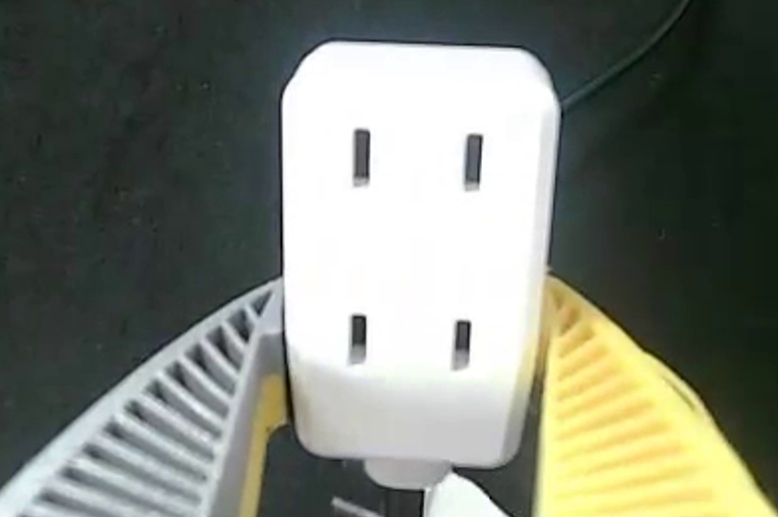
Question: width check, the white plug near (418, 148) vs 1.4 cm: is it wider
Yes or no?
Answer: Yes

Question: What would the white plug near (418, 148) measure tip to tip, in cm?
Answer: 5.8

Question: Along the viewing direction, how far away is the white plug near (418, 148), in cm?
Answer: 10.4

